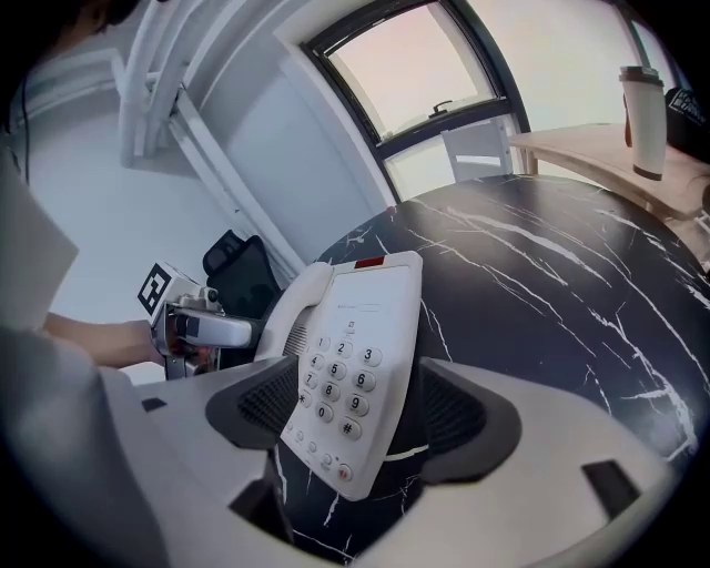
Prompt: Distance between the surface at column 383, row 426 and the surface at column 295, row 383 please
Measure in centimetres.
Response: About 6.4 cm

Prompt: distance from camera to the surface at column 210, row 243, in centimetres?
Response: About 91.8 cm

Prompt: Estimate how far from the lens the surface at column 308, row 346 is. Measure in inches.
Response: About 6.4 in

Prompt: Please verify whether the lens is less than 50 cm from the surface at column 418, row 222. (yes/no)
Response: Yes

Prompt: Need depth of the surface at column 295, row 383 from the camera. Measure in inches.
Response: About 3.2 in

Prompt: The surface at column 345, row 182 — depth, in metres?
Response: About 0.811 m

